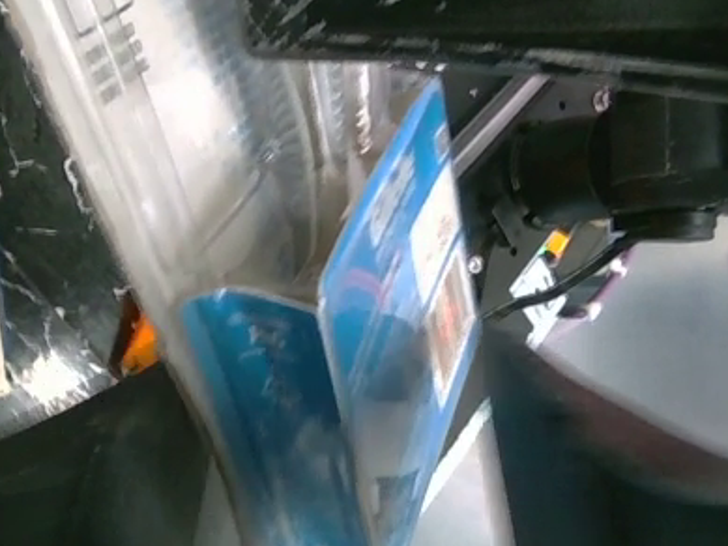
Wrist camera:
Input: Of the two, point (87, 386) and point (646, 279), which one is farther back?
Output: point (646, 279)
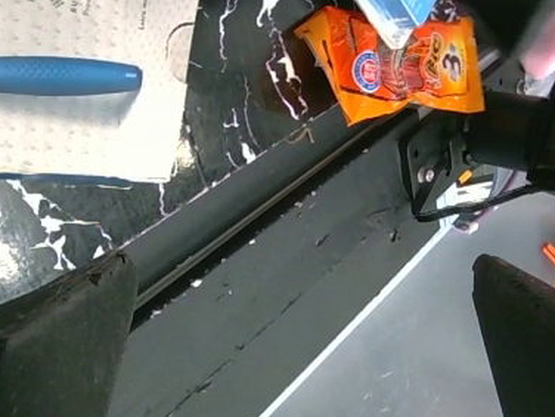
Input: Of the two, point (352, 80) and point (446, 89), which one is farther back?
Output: point (446, 89)
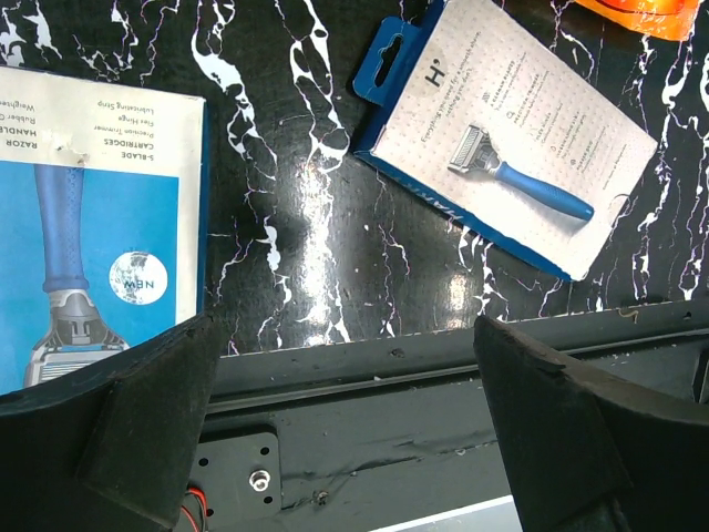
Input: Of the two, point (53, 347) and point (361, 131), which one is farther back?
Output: point (361, 131)
